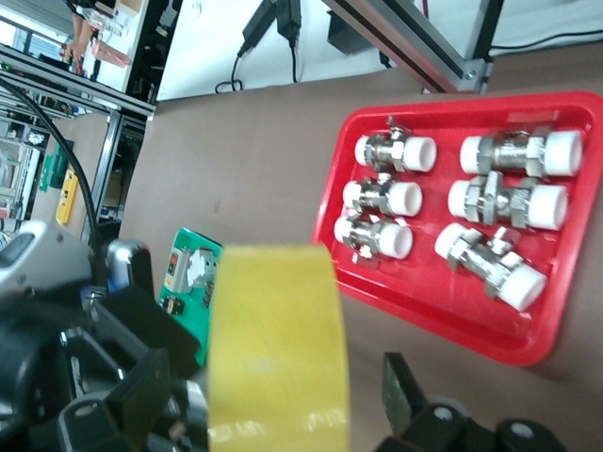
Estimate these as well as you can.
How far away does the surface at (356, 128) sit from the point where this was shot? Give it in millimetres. ~542 millimetres
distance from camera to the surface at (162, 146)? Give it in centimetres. ~120.3 centimetres
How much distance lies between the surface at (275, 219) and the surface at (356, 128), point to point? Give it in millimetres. ~235 millimetres
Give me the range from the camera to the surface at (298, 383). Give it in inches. ~4.9 inches
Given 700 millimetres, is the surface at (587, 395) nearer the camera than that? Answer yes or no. yes
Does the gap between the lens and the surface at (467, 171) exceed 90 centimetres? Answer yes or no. no
